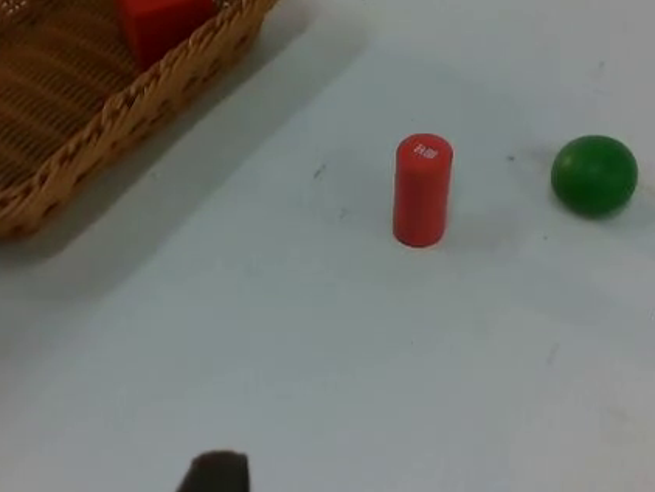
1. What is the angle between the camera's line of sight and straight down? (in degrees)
42°
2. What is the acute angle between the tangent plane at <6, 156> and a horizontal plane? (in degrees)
0°
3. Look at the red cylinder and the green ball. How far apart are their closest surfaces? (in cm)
6.2 cm
